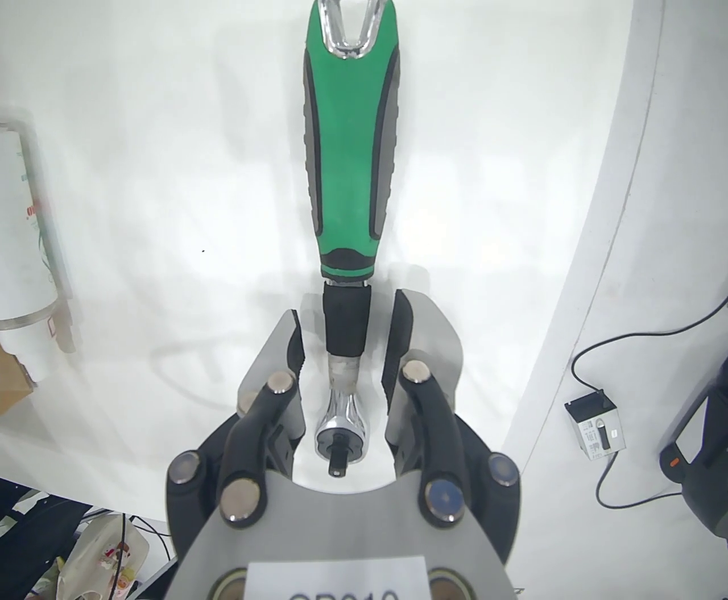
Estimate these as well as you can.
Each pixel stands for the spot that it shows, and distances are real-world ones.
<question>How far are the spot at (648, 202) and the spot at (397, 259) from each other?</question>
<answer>97.6 cm</answer>
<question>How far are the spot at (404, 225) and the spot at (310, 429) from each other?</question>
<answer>14.5 cm</answer>
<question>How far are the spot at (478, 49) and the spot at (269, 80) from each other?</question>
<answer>7.5 cm</answer>
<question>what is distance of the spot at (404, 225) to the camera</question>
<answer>11.8 cm</answer>
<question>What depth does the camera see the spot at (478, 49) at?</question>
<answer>8.9 cm</answer>
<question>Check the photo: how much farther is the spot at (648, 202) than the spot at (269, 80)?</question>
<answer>58.4 cm</answer>
